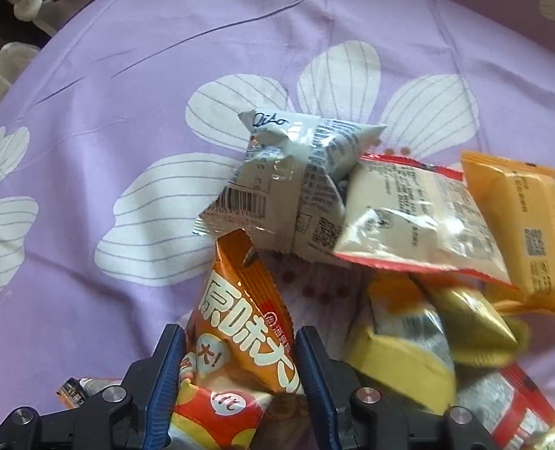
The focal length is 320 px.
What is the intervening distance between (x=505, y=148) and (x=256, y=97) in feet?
0.559

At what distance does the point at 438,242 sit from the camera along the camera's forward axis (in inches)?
4.32

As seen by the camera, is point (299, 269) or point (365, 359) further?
point (299, 269)

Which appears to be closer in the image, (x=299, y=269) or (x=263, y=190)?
(x=263, y=190)

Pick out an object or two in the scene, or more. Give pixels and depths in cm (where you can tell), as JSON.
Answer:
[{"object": "red-edged clear packet", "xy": [414, 219]}, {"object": "silver-white packet", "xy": [294, 177], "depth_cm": 12.6}, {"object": "orange-yellow packet", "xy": [524, 234]}]

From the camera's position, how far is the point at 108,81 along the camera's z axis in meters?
0.216

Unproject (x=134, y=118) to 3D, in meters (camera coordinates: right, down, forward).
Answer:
(-0.096, -0.076, 0.197)

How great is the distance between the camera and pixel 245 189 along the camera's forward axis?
13.5 centimetres

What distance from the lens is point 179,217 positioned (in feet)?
0.546

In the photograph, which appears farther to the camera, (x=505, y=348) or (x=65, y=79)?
(x=65, y=79)

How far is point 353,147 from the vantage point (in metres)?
0.139

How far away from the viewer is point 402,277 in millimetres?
114

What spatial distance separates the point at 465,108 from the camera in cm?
18.6

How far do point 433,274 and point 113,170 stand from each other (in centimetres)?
18.3

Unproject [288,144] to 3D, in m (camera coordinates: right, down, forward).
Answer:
(0.005, -0.032, 0.127)

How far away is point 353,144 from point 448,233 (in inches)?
2.22

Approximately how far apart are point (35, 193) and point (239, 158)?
0.148 m

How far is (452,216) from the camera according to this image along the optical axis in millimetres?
119
